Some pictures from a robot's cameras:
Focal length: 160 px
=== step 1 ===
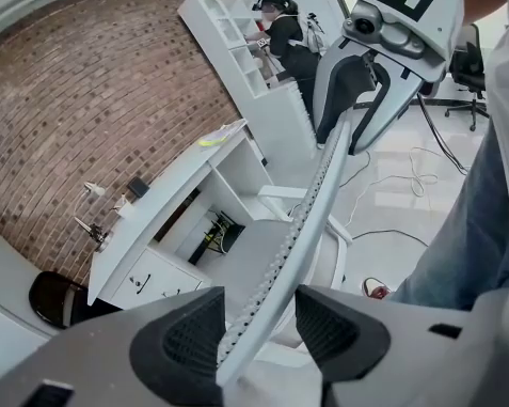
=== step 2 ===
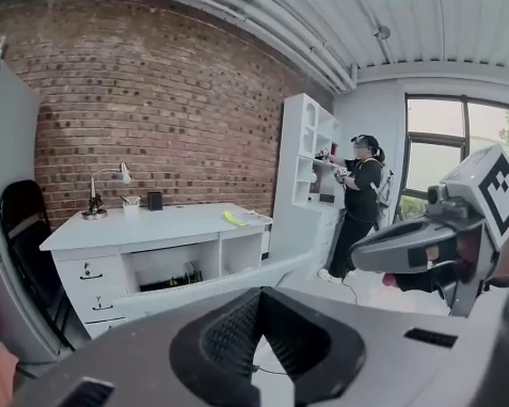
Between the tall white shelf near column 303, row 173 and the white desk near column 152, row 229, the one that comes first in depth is the white desk.
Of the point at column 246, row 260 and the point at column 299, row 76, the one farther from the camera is the point at column 299, row 76.
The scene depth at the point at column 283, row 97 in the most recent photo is 166.2cm.
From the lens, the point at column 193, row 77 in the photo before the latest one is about 119.0cm away.
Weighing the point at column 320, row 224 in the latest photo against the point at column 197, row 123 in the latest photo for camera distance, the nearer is the point at column 197, row 123 in the latest photo.
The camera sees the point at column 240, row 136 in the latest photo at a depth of 145.6cm.
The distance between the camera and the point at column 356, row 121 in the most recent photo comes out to 216.7cm.
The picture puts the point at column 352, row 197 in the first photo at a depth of 104.7cm.
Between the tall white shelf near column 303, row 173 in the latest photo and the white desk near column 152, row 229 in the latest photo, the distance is 151.0cm.
